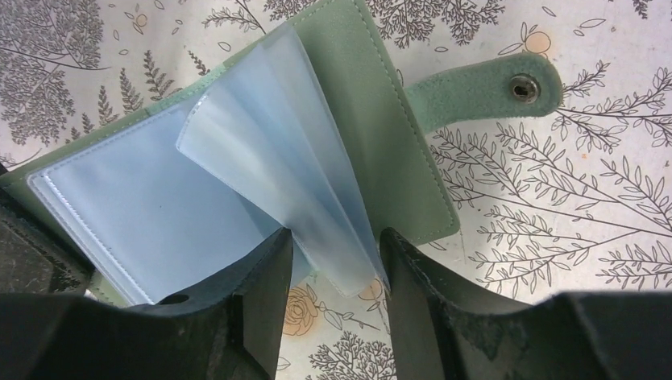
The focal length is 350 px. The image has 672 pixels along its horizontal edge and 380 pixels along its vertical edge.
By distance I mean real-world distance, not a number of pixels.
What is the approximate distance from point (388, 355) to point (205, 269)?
9.5 centimetres

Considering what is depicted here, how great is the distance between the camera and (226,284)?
8.6 centimetres

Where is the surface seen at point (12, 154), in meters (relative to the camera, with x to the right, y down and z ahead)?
(-0.212, -0.023, 0.227)

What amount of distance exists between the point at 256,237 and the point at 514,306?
10.5 cm

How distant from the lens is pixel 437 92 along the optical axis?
0.14 m

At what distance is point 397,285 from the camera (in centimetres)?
11.0

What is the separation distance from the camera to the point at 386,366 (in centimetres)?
16.6

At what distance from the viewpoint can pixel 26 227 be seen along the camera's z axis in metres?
0.12

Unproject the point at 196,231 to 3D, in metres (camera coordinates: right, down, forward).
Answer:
(-0.056, 0.017, 0.140)

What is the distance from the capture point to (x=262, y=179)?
0.13 meters

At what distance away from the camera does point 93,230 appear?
127 mm

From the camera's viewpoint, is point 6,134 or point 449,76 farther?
point 6,134

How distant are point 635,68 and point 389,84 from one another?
107 millimetres

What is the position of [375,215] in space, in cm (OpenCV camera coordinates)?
(1.6, 1.0, 14.2)

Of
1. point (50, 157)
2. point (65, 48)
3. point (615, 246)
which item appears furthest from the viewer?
point (65, 48)

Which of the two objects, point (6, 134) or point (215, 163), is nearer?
point (215, 163)

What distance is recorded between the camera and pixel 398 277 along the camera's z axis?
110 mm

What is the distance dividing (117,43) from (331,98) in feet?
0.52

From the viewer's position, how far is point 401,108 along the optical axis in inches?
5.02

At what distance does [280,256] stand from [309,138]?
43 mm

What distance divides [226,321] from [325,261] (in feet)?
0.26

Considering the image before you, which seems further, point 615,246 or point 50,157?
point 615,246

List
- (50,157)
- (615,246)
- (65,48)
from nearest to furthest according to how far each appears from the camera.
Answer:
(50,157) < (615,246) < (65,48)
